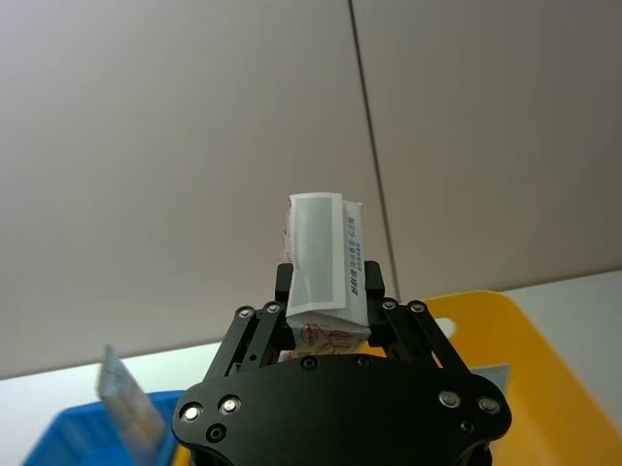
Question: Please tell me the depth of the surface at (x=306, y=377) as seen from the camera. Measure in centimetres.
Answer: 11.4 centimeters

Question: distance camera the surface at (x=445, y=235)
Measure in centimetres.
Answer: 52.1 centimeters

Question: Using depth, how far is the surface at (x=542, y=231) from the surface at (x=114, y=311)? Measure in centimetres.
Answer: 63.4 centimeters

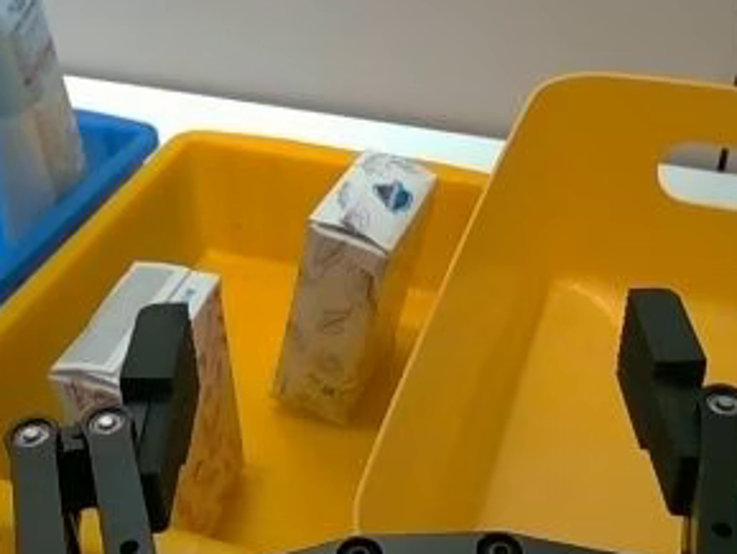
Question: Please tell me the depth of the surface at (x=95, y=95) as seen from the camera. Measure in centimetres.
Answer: 70.0 centimeters

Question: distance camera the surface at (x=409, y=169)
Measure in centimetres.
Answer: 39.9 centimeters

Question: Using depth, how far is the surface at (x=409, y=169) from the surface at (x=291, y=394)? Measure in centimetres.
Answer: 10.9 centimeters

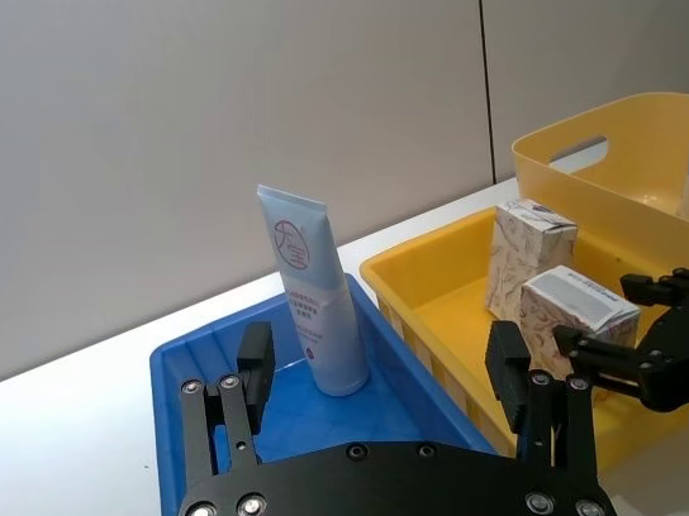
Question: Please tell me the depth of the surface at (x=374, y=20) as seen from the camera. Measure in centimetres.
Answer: 49.5 centimeters

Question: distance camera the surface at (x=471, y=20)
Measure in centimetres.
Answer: 53.6 centimeters

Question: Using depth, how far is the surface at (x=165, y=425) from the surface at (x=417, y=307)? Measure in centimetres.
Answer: 23.6 centimeters

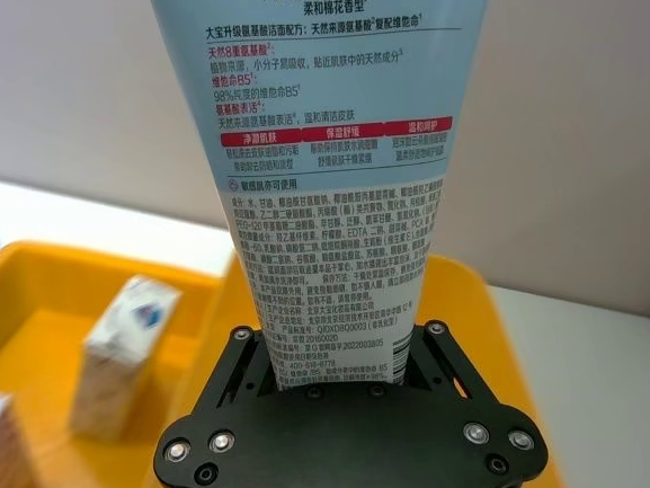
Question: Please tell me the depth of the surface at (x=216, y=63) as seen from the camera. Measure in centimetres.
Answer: 7.6 centimeters

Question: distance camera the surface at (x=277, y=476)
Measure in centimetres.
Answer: 10.1 centimeters

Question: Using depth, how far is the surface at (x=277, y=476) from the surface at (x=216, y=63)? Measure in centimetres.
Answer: 8.9 centimeters

